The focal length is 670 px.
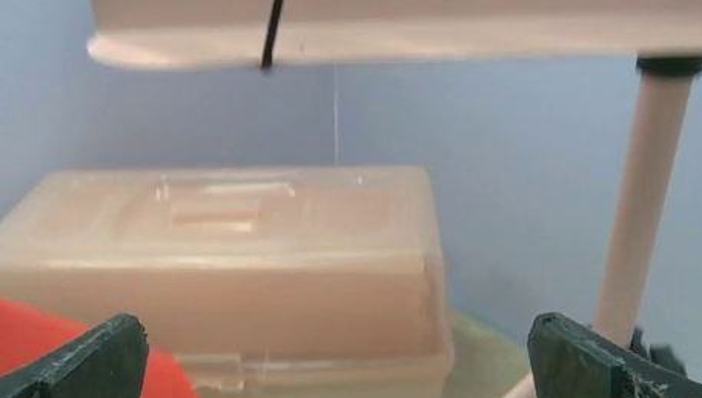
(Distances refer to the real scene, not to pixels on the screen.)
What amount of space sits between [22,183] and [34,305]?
0.628 ft

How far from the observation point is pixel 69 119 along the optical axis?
70.6cm

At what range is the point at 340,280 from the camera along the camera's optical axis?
53.2cm

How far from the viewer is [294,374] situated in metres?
0.551

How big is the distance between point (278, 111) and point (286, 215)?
313 mm

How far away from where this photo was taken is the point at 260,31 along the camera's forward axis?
20.9 centimetres

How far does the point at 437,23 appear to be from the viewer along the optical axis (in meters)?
0.207

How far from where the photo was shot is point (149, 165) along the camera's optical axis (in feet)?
2.566

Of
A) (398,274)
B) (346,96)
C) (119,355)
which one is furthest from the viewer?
(346,96)

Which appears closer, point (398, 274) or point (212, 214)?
point (398, 274)

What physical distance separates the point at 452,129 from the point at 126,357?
27.11 inches

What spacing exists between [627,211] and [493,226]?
1.643 ft

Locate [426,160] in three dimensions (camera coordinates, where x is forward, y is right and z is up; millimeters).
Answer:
(835, 92, 46)

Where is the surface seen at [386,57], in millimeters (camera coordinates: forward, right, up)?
(190, 10, 39)

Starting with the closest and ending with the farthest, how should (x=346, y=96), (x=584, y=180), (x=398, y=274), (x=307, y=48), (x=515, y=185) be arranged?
(x=307, y=48) < (x=398, y=274) < (x=584, y=180) < (x=515, y=185) < (x=346, y=96)

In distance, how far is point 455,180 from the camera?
807 millimetres

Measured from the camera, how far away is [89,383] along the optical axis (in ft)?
0.372

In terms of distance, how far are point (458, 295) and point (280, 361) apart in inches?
14.06

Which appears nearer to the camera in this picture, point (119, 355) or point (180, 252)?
point (119, 355)

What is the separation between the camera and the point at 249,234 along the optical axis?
572mm

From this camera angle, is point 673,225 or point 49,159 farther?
point 49,159

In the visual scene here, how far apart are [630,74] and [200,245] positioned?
0.410 m

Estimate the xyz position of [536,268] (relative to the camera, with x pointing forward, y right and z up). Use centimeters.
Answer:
(74.4, 20.7, -7.8)
